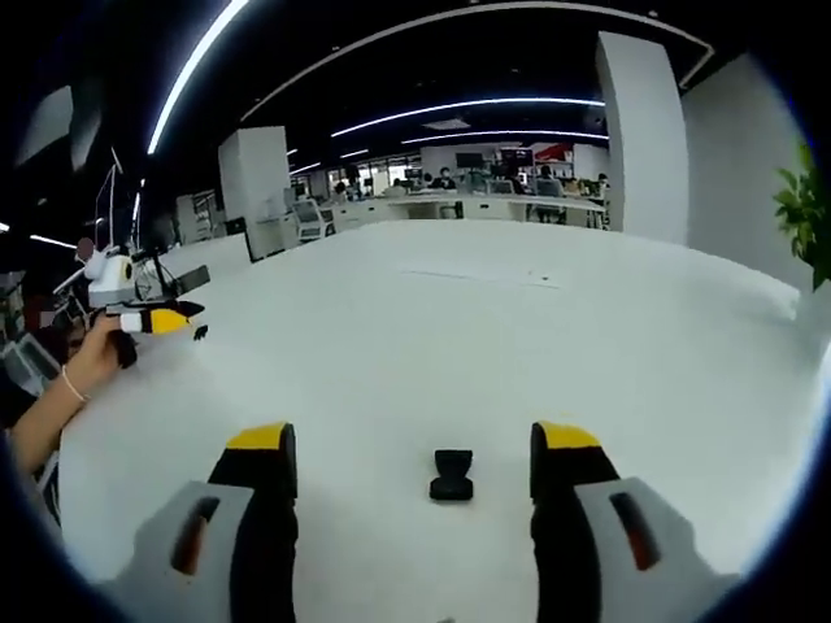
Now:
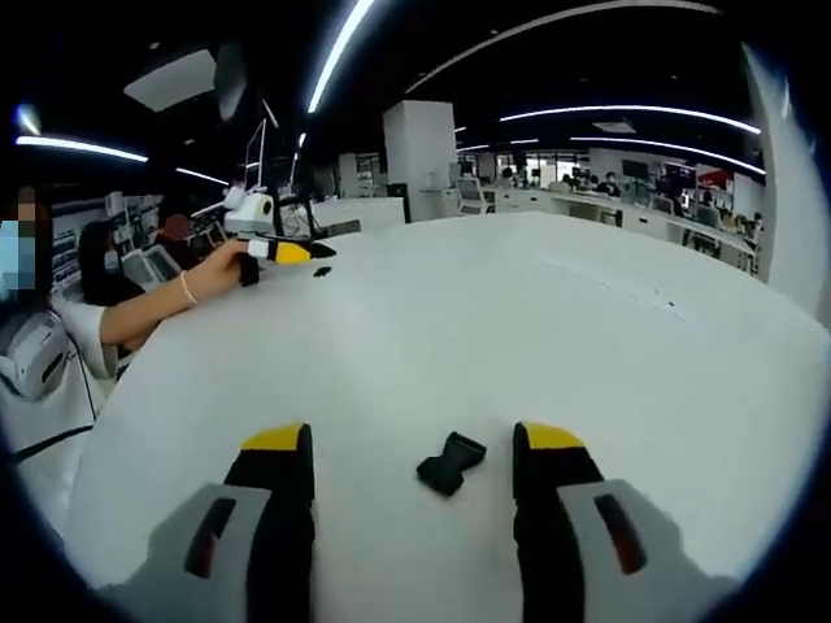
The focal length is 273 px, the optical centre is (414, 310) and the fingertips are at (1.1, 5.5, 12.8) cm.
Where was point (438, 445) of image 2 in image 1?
[429, 468]
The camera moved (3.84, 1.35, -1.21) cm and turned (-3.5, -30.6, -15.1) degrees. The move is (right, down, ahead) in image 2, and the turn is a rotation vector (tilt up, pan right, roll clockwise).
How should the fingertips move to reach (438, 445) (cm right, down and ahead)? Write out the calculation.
In image 1: (429, 468)
Lens distortion: large, but it has little effect on this depth
Corrected for the turn = (429, 468) rotated by (3.5, 30.6, 15.1) degrees = (541, 486)
Shift in x = 541 − 438 = 103 px
Pixels from centre = 541 − 414 = 127 px
Depth = (focal length × move right − pixels from centre × move ahead) / shift = (273 × 3.84 − 127 × (-1.21)) / 103 = (1048.32 − (-153.67)) / 103 = 1201.99 / 103 = 11.7 cm
Right of the camera ≈ 1.1 cm
Down from the camera ≈ 6.4 cm
Offset = (right, down, depth) − fingertips = (1.1, 6.4, 11.7) − (1.1, 5.5, 12.8) = (0.0, 0.9, -1.1) cm
Would the fingertips close on that exact spot? yes
